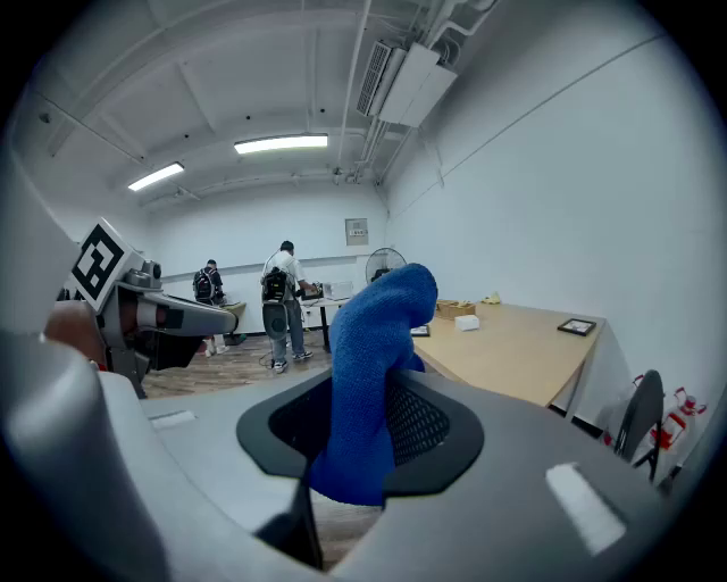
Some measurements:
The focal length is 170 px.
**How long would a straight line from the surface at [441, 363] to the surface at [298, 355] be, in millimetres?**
2132 mm

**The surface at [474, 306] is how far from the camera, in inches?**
36.8 in

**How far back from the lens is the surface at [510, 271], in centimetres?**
110.8 cm

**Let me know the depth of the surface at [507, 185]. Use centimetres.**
98.3 cm

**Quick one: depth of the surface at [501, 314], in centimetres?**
93.0 cm

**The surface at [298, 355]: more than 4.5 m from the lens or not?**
no

